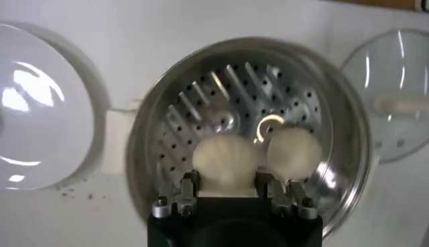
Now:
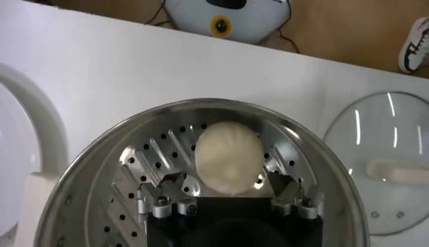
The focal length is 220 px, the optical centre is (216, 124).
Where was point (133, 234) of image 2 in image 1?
[182, 159]
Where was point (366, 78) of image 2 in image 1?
[378, 19]
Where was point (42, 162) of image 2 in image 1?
[93, 114]
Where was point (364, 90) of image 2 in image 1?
[374, 31]
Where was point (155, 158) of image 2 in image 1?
[196, 96]
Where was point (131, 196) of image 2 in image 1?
[179, 128]
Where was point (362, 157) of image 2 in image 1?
[370, 94]
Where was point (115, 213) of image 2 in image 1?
[168, 142]
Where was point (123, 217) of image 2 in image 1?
[174, 146]
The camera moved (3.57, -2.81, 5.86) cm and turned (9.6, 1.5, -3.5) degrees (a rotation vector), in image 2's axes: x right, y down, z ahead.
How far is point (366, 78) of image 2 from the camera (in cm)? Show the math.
Same point in image 1: (378, 19)
Lens distortion: small
Corrected for the turn = (378, 19) rotated by (-9.6, -1.5, 3.5) degrees = (365, 72)
Disparity in y = 72 - 78 = -6 px, too small to triangulate
Estimated depth ≈ 42.5 cm
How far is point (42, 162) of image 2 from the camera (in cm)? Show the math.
Same point in image 1: (93, 114)
Lens distortion: small
Corrected for the turn = (93, 114) rotated by (-9.6, -1.5, 3.5) degrees = (85, 143)
Disparity in x = 85 - 42 = 43 px
Pixels from centre = 85 - 216 = -131 px
Depth = (focal length · move right - pixels from centre · move ahead) / disparity = (220 · 3.57 - (-131) · 5.86) / 43 = (785.4 - (-767.66)) / 43 = 1553.06 / 43 = 36.1 cm
